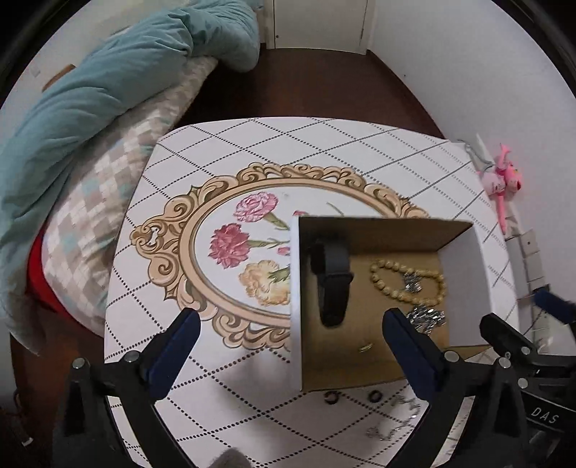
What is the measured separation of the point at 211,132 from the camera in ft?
0.96

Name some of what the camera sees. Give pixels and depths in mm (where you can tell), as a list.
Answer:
- thin silver chain (403, 424)
- pink plush toy (500, 180)
- counter (288, 151): 275 mm
- teal duvet (108, 100)
- black watch band (332, 281)
- beaded bracelet (407, 281)

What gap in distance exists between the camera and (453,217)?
243mm

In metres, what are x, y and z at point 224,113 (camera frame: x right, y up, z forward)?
(-0.345, 0.690, 0.979)

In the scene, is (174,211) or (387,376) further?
(174,211)

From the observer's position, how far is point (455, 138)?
76.7 centimetres

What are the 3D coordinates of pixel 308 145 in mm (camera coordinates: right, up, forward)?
(25, 135, 280)

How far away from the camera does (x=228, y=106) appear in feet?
3.30

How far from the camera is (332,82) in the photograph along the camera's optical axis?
3.736ft

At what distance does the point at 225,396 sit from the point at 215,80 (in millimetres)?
1683

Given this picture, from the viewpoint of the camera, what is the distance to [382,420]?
15.4cm

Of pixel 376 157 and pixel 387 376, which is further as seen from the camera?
pixel 376 157

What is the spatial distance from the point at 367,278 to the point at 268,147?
20.8 cm

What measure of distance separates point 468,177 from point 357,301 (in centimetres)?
30.5

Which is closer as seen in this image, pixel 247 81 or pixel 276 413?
pixel 276 413

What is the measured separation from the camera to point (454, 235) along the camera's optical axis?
0.18 meters

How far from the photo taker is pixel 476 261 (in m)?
0.16

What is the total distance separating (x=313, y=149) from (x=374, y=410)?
0.32 meters
